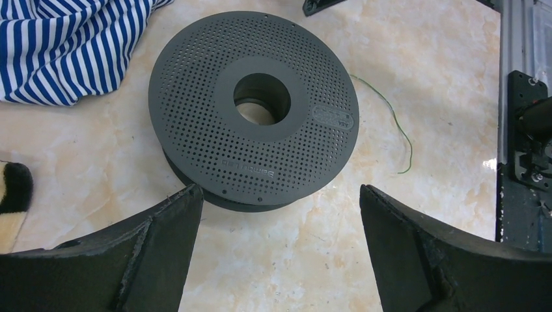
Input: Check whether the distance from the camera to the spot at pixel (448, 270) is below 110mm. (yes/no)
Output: Yes.
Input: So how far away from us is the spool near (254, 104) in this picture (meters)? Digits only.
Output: 0.334
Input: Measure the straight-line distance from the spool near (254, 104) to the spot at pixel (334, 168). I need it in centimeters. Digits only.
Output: 13.1
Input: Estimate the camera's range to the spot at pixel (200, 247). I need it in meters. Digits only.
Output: 0.274
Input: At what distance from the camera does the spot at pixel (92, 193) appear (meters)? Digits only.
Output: 0.264
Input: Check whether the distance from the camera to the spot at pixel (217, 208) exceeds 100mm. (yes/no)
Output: Yes.
